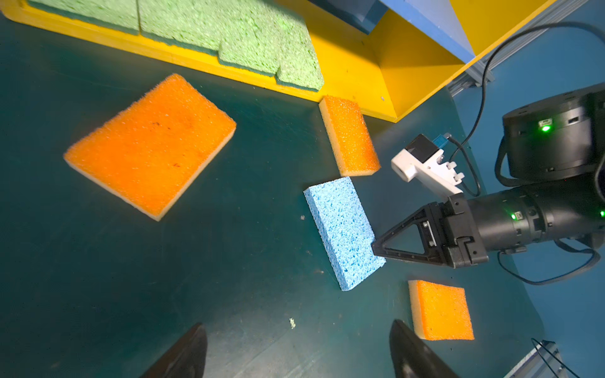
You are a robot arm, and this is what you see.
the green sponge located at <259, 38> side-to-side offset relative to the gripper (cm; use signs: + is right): -4.2
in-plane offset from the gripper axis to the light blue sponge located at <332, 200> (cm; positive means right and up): (4.6, -2.1)
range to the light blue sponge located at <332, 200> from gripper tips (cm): 18.1
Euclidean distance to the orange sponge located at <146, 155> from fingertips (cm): 16.6
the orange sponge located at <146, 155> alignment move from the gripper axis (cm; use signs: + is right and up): (-11.8, 4.8)
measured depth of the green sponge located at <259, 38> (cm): 25.0
